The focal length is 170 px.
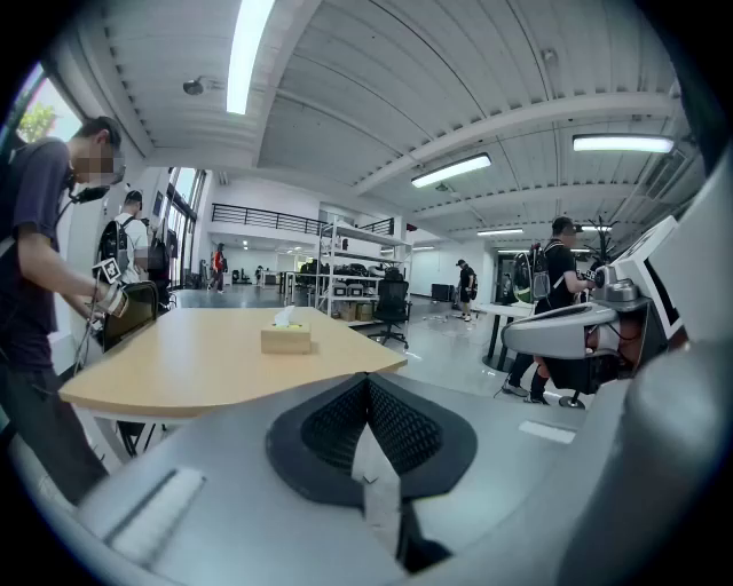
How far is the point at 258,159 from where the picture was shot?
1877 millimetres

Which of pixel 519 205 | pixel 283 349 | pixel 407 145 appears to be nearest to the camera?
pixel 283 349

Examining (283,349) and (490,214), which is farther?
(490,214)

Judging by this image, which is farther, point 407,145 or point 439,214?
point 439,214

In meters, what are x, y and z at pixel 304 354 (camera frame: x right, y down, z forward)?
(-0.208, 0.210, 0.534)

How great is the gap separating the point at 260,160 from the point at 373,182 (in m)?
1.884

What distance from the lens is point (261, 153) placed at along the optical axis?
1939mm

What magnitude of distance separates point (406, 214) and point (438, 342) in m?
3.084

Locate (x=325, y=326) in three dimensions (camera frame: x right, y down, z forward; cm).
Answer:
(-21.0, 18.4, 86.1)

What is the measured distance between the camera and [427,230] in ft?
15.175

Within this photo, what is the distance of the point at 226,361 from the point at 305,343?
249mm

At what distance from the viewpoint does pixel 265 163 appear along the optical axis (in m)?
2.109

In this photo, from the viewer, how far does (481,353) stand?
2.233 metres

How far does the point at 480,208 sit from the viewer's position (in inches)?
131.45

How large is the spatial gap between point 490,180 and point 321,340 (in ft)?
11.254

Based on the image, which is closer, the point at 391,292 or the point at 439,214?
the point at 391,292

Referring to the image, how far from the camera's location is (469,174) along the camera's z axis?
2.237 meters

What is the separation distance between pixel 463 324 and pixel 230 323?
427.6 centimetres

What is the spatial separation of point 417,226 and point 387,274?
7.457 feet

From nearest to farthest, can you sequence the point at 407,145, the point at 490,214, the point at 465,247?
1. the point at 407,145
2. the point at 490,214
3. the point at 465,247

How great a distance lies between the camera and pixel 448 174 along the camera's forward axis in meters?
1.919

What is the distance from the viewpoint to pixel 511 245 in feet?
16.168

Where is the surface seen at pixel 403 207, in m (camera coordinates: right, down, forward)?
(0.900, -2.043, 3.947)
